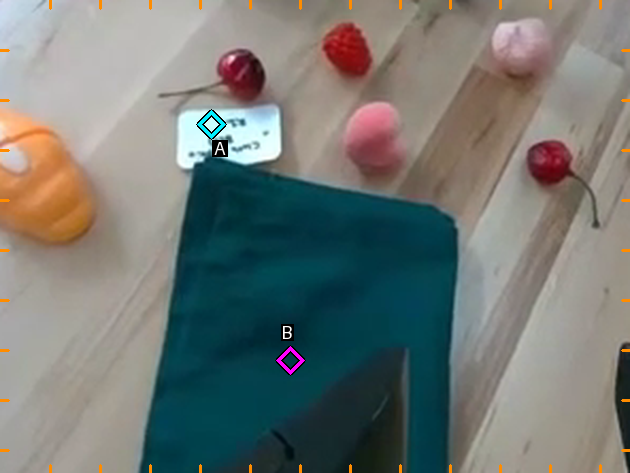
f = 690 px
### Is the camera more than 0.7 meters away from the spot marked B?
no

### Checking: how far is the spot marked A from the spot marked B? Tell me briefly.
Around 0.129 meters.

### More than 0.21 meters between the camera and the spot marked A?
yes

